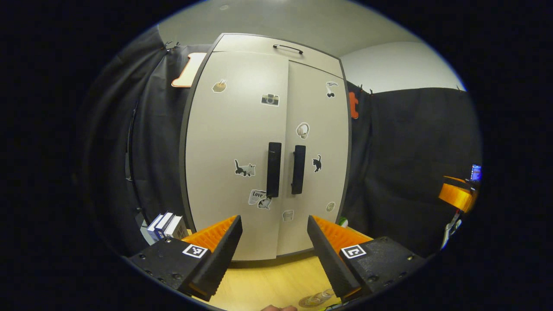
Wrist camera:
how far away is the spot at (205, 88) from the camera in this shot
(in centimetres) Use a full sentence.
The spot at (205, 88) has a depth from the camera of 27.2 cm.
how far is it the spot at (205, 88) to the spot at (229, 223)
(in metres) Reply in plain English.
Straight-line distance, the spot at (205, 88) to the spot at (229, 223): 0.336 m.
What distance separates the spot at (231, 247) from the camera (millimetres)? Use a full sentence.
The spot at (231, 247) is at a depth of 95 mm.
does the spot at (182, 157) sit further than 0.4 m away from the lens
no
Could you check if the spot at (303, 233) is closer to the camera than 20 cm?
no
